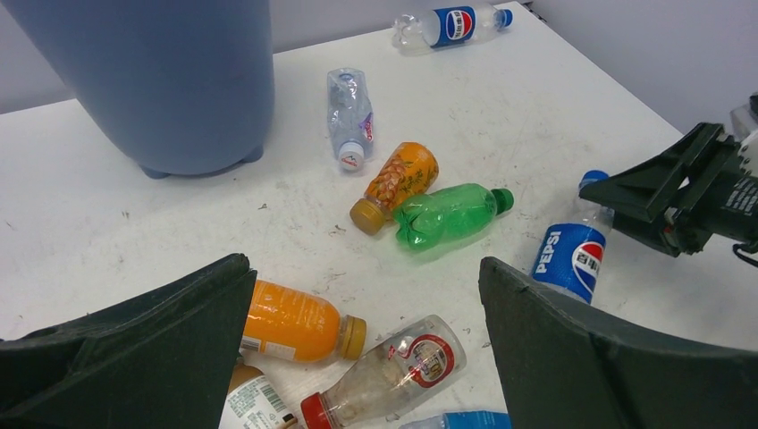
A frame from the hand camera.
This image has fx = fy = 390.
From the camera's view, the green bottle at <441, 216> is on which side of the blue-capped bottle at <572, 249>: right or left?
left
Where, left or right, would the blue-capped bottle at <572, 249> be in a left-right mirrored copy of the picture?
left
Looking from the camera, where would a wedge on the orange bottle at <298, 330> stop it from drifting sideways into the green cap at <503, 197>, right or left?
right
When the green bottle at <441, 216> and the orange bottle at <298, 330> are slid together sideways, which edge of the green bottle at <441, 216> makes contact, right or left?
left
